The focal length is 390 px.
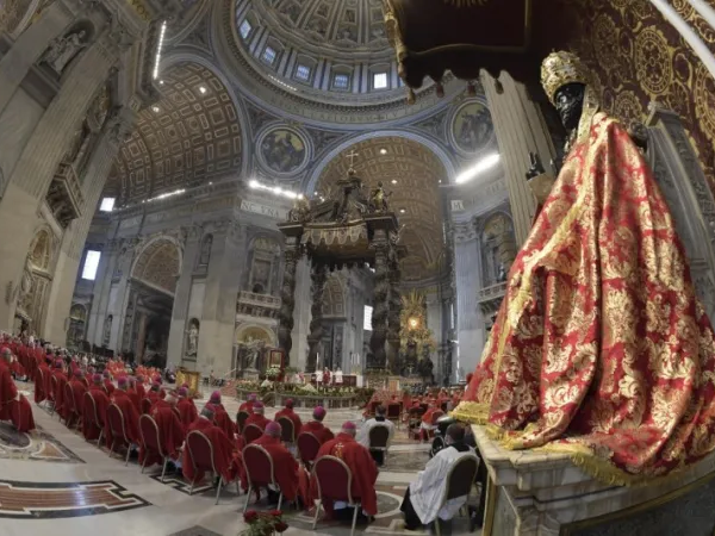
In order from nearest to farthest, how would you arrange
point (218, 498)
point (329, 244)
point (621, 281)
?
1. point (621, 281)
2. point (218, 498)
3. point (329, 244)

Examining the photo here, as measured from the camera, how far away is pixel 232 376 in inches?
776

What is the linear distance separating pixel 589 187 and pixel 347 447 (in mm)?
2510

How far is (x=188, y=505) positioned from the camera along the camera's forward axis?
3207mm

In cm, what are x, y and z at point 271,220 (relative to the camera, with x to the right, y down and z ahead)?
(-503, -276, 2308)

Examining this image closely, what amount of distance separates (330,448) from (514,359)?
88.7 inches

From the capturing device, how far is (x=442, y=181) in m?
22.8

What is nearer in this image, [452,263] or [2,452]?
[2,452]

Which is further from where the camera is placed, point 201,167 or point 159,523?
point 201,167

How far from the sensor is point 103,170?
15562 millimetres

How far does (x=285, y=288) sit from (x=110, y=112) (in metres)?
9.35

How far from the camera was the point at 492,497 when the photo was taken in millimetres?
1241

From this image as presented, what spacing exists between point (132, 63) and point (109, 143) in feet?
10.4

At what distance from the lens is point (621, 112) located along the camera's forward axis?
8.81ft

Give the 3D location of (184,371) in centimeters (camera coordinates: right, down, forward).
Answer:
(-588, 351, 1350)

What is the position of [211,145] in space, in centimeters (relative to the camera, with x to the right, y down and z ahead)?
(-864, -727, 2353)

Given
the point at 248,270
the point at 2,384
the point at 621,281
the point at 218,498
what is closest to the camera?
the point at 621,281

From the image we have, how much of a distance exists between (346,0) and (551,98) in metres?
27.1

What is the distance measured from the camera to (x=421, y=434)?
23.6 ft

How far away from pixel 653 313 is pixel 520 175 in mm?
3409

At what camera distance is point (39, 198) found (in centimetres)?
1128

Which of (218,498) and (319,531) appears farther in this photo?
(218,498)

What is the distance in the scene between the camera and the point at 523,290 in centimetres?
143
